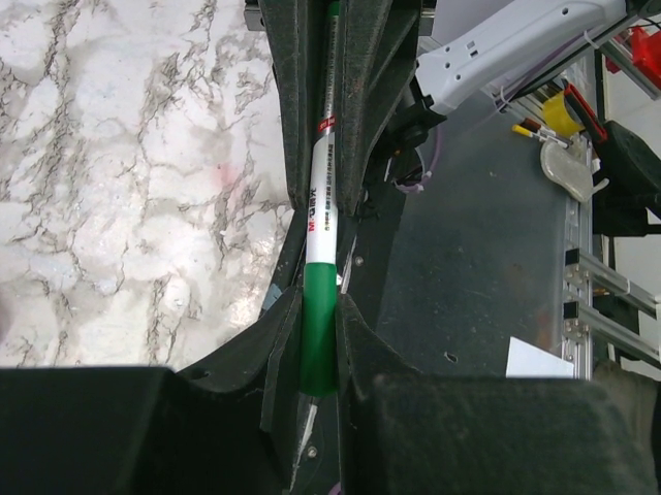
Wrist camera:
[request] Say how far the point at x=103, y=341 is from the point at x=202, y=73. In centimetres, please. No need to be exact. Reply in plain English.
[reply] Straight-line distance, the point at x=103, y=341 to the point at x=202, y=73: 34 cm.
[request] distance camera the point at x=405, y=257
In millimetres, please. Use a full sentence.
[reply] The point at x=405, y=257 has a depth from the camera of 589 mm.
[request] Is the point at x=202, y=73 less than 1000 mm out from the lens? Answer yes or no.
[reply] Yes.
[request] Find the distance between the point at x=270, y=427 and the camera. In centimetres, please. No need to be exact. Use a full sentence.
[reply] From where the picture was taken, the point at x=270, y=427 is about 7 cm away.
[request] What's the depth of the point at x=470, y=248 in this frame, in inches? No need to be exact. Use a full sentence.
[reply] The point at x=470, y=248 is at a depth of 26 in.
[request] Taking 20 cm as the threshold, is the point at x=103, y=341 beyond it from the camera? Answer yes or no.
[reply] Yes.
